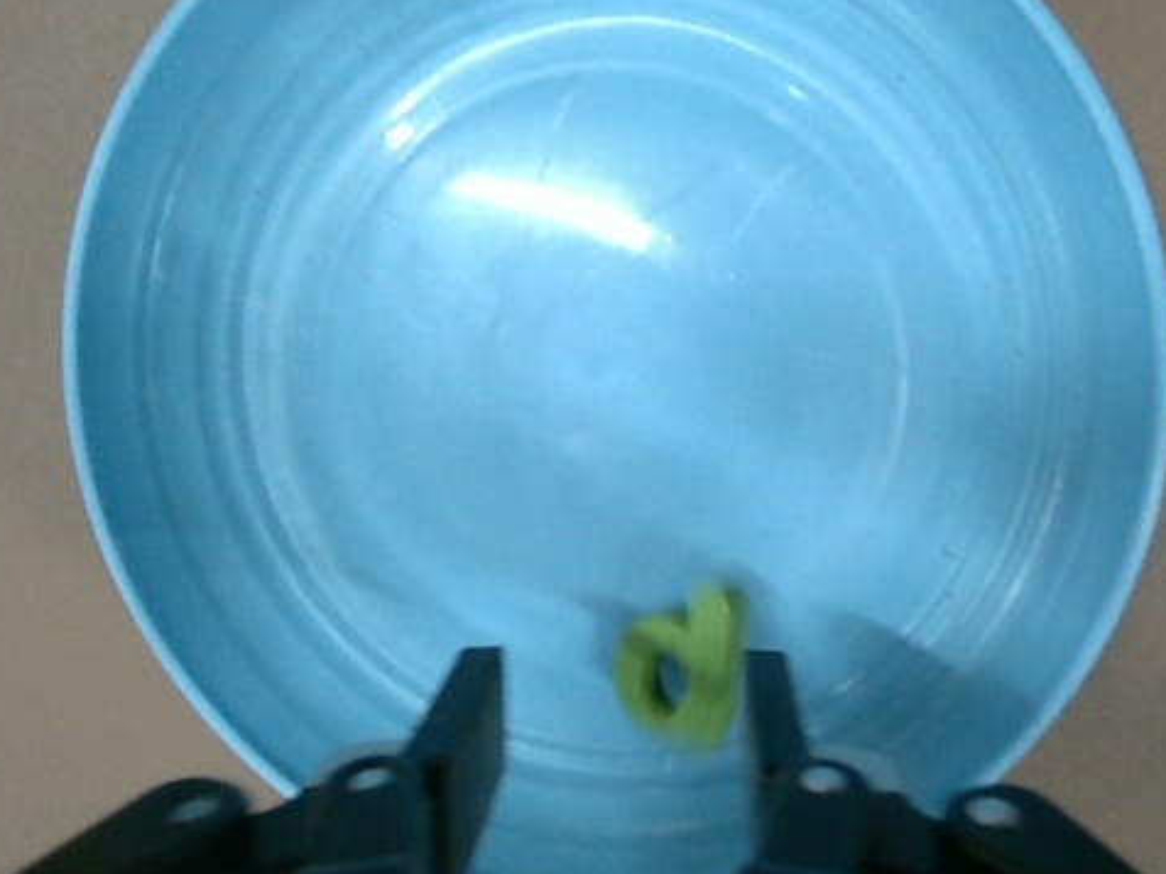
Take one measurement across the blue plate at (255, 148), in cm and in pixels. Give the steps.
Physical span ≈ 19.8 cm
Edges: (119, 582), (1111, 108)
Span in pixels = √((1111 − 119)² + (582 − 108)²) = 1099 px
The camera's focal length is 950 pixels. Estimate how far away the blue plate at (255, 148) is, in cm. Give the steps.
Distance from the camera = focal length × physical span ÷ span in pixels = 950 × 19.8 ÷ 1099 = 17.1 cm
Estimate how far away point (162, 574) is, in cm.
18.8
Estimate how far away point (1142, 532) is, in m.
0.157
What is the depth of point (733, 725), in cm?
19.2
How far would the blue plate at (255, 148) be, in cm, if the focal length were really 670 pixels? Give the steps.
Distance from the camera = focal length × physical span ÷ span in pixels = 670 × 19.8 ÷ 1099 = 12.1 cm
